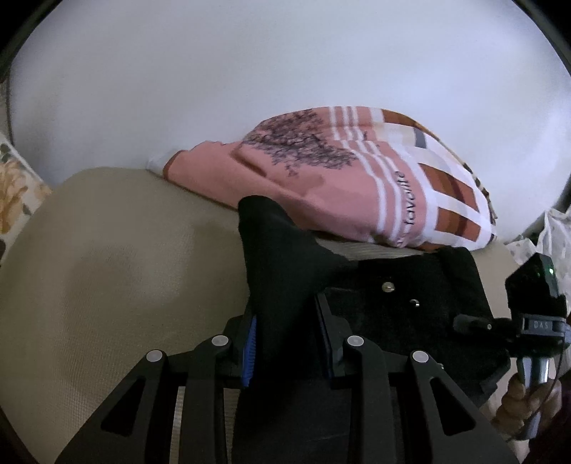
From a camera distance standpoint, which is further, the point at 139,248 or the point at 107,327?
the point at 139,248

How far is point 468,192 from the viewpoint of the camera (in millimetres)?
302

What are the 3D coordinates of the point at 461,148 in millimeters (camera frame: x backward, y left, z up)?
(-382, -446, 234)

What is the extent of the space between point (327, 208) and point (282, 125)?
211 mm

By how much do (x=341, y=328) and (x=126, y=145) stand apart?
21.24 inches

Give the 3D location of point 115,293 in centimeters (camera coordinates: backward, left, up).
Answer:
(-16.3, 16.6, -5.1)

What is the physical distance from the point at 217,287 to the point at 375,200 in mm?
204

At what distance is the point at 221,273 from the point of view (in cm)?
21.3

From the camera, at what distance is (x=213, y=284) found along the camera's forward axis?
20.3cm

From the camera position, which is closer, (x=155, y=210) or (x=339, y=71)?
(x=155, y=210)

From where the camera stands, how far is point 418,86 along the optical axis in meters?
0.299

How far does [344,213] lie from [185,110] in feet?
1.170

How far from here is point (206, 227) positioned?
0.827ft

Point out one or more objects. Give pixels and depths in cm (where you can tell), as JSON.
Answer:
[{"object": "white wall", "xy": [249, 71], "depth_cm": 30.1}, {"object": "black pants", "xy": [410, 303], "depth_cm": 15.8}, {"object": "floral cloth", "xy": [14, 185]}, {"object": "beige mattress", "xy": [107, 285], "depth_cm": 16.5}]

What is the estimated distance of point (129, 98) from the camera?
0.975ft

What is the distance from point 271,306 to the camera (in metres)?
0.107

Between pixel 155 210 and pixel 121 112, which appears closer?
pixel 155 210

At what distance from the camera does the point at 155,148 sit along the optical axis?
0.382m
